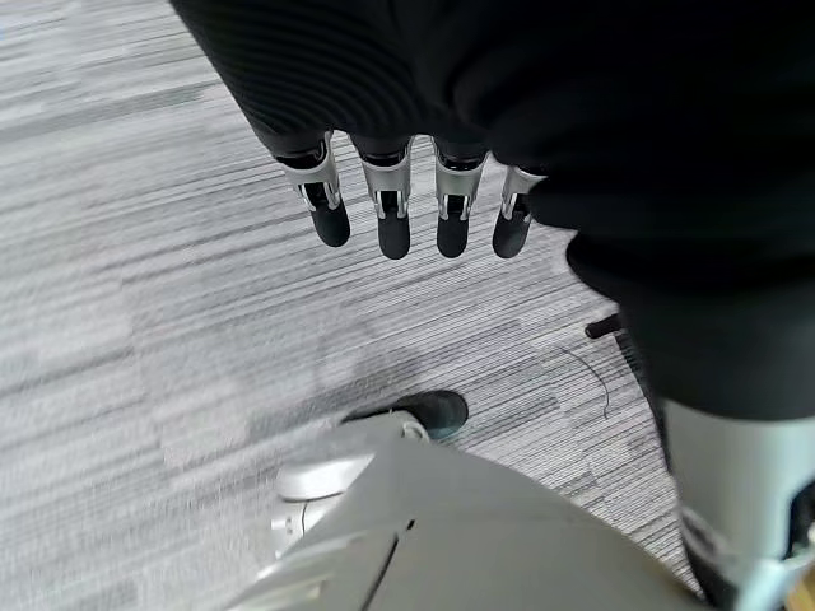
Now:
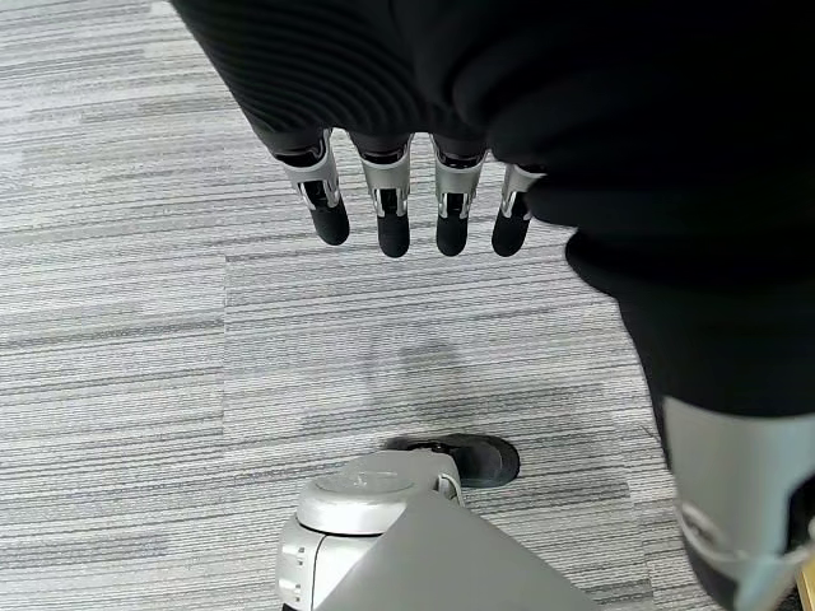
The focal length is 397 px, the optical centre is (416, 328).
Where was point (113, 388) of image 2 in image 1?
[28, 449]
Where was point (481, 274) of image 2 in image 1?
hidden
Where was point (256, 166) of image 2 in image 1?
[129, 181]
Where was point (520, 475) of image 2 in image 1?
[468, 416]
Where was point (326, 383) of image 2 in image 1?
[264, 383]
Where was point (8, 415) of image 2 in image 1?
out of view
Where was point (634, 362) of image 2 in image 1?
[538, 293]
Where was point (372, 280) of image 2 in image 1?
[285, 273]
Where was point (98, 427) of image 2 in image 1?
[21, 493]
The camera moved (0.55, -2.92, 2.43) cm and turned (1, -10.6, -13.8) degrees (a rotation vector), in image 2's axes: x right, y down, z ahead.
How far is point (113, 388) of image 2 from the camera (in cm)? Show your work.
Same point in image 1: (28, 449)
Lens distortion: small
Corrected for the turn = (28, 449) rotated by (-1, 10.6, 13.8) degrees = (135, 364)
Shift in y = 364 - 388 = -24 px
Pixels from centre = 364 - 328 = 36 px
Depth = (focal length * move down - pixels from centre * move ahead) / shift = (397 * (-2.92) - 36 * 2.43) / (-24) = (-1159.24 - 87.48) / (-24) = -1246.72 / (-24) = 51.9 cm
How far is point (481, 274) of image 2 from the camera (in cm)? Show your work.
Same point in image 1: hidden, so can't triangulate
Depth ~ 57.2 cm
